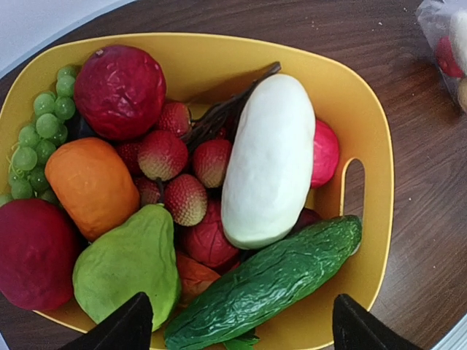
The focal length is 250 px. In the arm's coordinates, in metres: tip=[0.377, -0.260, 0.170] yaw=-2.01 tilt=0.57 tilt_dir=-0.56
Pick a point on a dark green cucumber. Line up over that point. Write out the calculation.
Dark green cucumber: at (286, 271)
Where the gripper would land: (236, 284)
Gap right in the image ≈ 0.030 m
Gap up in the image ≈ 0.006 m
Image right, in the arm's axes = (cos(yaw), sin(yaw)) = (cos(-2.01), sin(-2.01)) = (-0.425, -0.905)
Image up, in the arm's axes = (-sin(yaw), cos(yaw)) = (0.905, -0.425)
Move = gap right × image right + gap up × image up = 0.030 × (-0.425, -0.905) + 0.006 × (0.905, -0.425) = (-0.007, -0.030) m
New position = tip + move = (0.377, -0.260) + (-0.007, -0.030) = (0.370, -0.290) m
Length of the move = √((-0.007)² + (-0.030)²) = 0.031 m
Already lined up (within 0.02 m)? 0.031 ≥ 0.02, so no
